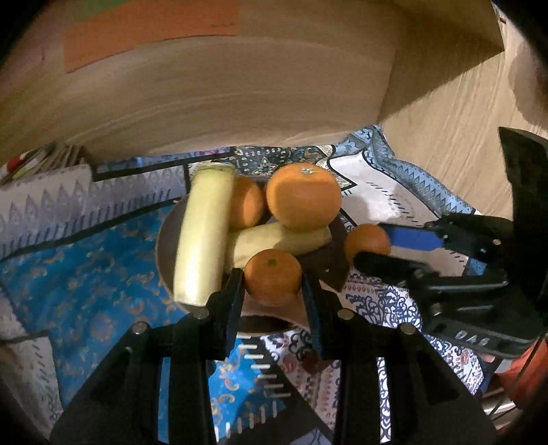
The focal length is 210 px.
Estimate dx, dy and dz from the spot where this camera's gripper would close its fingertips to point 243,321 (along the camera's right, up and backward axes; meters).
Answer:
(-0.023, -0.042, -0.016)

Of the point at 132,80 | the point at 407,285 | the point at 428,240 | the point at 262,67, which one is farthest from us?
the point at 262,67

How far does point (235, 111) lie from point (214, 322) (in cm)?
25.6

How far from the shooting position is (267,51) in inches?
7.96

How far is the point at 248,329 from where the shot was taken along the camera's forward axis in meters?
0.14

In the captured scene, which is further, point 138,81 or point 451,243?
point 138,81

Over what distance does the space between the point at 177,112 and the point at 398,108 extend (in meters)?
0.39

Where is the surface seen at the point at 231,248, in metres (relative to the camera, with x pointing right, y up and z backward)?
(-0.035, -0.022, -0.168)

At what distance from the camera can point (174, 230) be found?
0.20 m

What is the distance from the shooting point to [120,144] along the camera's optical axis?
0.19 meters

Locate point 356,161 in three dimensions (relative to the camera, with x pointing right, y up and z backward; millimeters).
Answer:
(161, 116, -378)

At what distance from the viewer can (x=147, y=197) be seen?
0.21 m

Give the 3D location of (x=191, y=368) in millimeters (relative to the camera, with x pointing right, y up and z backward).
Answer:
(-25, -45, -49)

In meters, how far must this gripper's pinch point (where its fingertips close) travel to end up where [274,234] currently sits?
0.06

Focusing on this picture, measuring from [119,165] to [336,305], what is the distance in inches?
8.93

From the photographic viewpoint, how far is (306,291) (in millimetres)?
105

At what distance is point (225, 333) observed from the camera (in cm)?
6.9

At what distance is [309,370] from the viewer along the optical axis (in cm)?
13.6

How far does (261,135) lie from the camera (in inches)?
11.65

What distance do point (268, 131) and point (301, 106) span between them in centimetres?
6.7

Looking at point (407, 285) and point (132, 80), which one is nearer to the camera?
point (407, 285)

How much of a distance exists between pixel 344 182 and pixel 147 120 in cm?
29.9

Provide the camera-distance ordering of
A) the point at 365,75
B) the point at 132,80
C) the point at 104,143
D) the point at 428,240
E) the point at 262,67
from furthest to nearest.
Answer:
the point at 365,75
the point at 262,67
the point at 104,143
the point at 132,80
the point at 428,240

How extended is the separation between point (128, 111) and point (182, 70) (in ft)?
0.25

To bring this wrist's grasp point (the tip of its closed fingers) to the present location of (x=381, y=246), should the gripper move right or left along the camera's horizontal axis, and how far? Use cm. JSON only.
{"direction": "right", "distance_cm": 7.5}

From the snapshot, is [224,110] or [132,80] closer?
[132,80]

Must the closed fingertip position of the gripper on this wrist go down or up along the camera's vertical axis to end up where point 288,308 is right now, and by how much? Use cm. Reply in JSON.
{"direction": "down", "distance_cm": 2.9}
